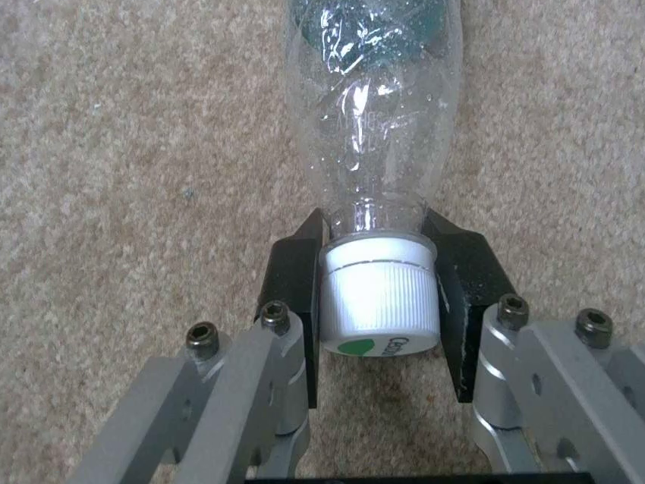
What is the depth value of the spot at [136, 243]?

Roughly 152 mm.

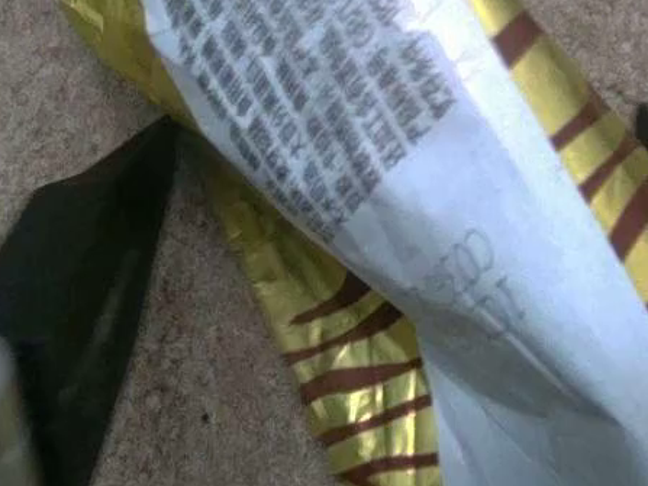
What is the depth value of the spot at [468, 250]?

Roughly 85 mm.

